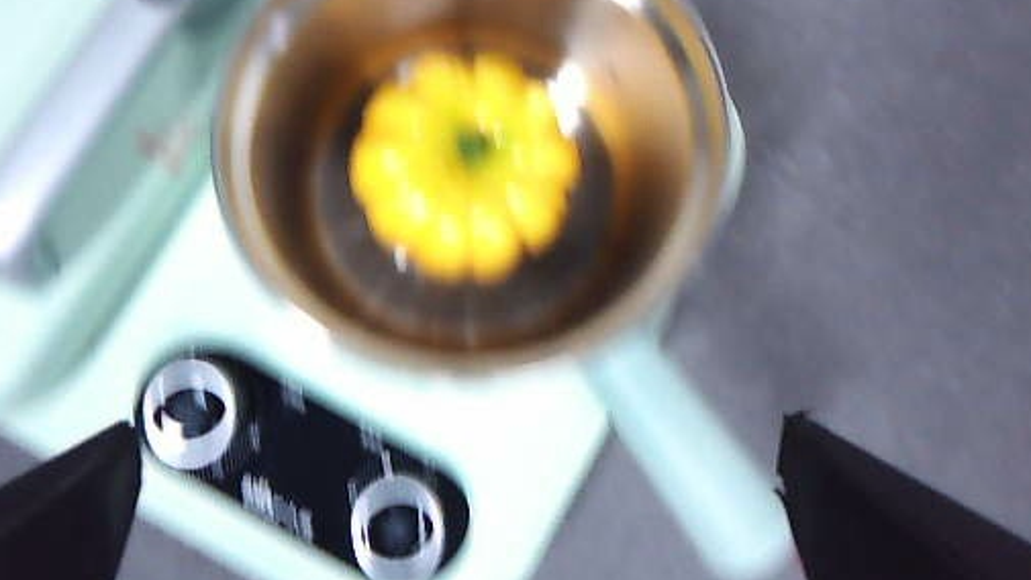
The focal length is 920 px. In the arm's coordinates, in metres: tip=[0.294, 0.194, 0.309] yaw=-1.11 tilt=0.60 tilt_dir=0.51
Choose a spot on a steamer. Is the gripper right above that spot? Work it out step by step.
Steamer: pixel (329, 242)
Spot straight below the gripper: (474, 444)
Gap right in the picture ≈ -0.049 m
Gap up in the picture ≈ 0.067 m
Picture right, in the arm's axes = (cos(yaw), sin(yaw)) = (cos(-1.11), sin(-1.11)) = (0.445, -0.896)
Picture up, in the arm's axes = (-sin(yaw), cos(yaw)) = (0.896, 0.445)
Move = gap right × picture right + gap up × picture up = -0.049 × (0.445, -0.896) + 0.067 × (0.896, 0.445) = (0.038, 0.074) m
New position = tip + move = (0.294, 0.194) + (0.038, 0.074) = (0.332, 0.268) m
Length of the move = √(0.038² + 0.074²) = 0.083 m
Lined up (within 0.02 m)? 0.083 ≥ 0.02, so no
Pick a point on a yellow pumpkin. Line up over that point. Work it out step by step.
Yellow pumpkin: pixel (464, 160)
Spot straight below the gripper: (474, 444)
Gap right in the picture ≈ -0.003 m
Gap up in the picture ≈ 0.092 m
Picture right, in the arm's axes = (cos(yaw), sin(yaw)) = (cos(-1.11), sin(-1.11)) = (0.445, -0.896)
Picture up, in the arm's axes = (-sin(yaw), cos(yaw)) = (0.896, 0.445)
Move = gap right × picture right + gap up × picture up = -0.003 × (0.445, -0.896) + 0.092 × (0.896, 0.445) = (0.081, 0.044) m
New position = tip + move = (0.294, 0.194) + (0.081, 0.044) = (0.375, 0.238) m
Length of the move = √(0.081² + 0.044²) = 0.092 m
Already lined up (within 0.02 m)? 0.092 ≥ 0.02, so no
